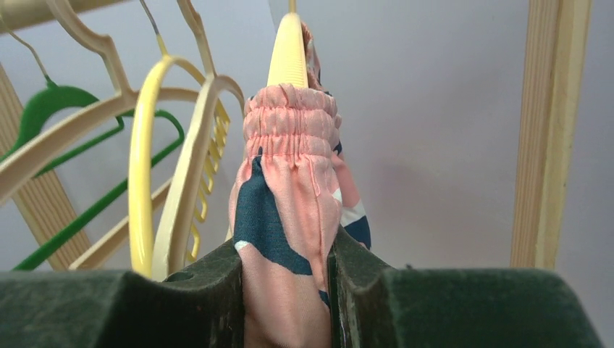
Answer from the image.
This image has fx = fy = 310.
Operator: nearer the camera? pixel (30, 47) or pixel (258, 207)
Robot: pixel (258, 207)
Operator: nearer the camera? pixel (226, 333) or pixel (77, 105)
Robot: pixel (226, 333)
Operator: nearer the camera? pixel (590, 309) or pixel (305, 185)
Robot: pixel (305, 185)
